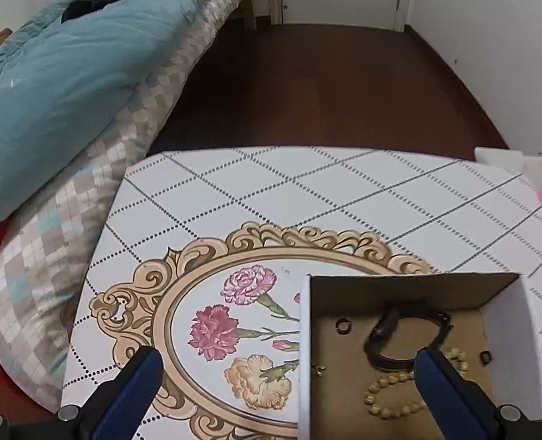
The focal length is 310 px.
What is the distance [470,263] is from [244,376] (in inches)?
9.76

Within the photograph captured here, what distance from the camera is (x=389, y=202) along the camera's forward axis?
12.42 inches

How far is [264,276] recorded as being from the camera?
10.81 inches

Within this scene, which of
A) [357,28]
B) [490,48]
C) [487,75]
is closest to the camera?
[490,48]

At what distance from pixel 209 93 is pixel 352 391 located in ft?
4.467

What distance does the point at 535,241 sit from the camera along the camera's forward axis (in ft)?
0.895

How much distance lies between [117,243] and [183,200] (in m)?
0.089

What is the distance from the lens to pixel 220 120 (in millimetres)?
1171

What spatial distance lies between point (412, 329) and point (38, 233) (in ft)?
1.377

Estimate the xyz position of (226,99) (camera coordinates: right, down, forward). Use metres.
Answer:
(-0.195, -0.528, 1.258)

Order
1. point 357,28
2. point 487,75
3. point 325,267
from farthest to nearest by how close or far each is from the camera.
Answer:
point 357,28 > point 487,75 > point 325,267

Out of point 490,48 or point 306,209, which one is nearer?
point 306,209

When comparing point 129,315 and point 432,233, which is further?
point 432,233

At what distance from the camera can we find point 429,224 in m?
0.296

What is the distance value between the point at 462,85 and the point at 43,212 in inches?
65.74

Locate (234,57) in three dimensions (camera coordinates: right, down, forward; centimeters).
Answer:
(-20.9, -91.4, 153.2)

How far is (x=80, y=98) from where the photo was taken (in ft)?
1.093

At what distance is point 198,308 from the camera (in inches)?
10.24

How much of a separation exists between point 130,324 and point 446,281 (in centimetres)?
27.4

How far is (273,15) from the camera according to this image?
5.937 ft

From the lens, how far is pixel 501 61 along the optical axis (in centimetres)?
85.8

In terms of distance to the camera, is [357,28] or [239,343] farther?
[357,28]

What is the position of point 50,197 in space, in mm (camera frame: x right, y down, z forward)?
(-289, -39, 325)
